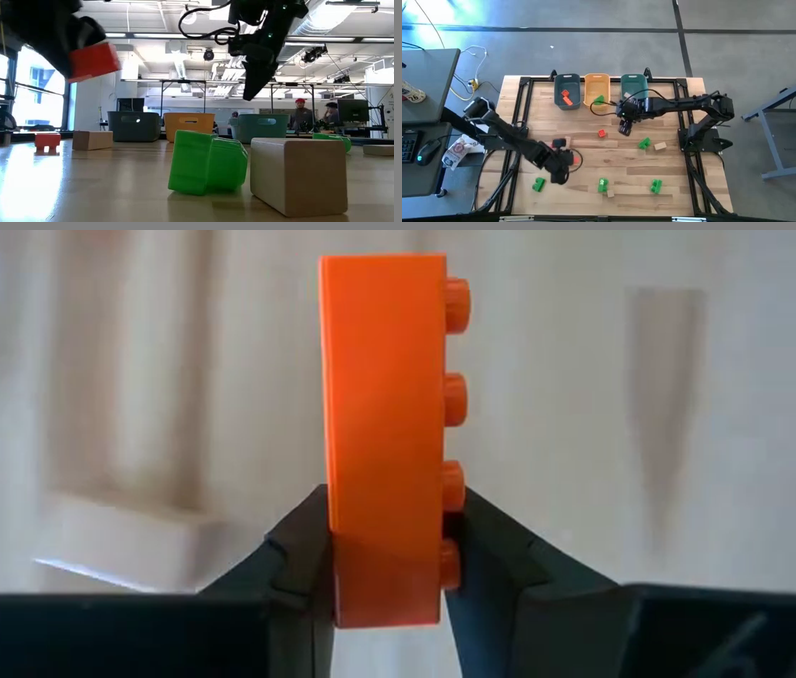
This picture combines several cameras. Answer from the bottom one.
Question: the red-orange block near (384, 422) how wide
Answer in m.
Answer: 0.021m

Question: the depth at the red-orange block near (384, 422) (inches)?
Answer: 3.1in

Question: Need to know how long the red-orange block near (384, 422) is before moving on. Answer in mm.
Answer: 66mm

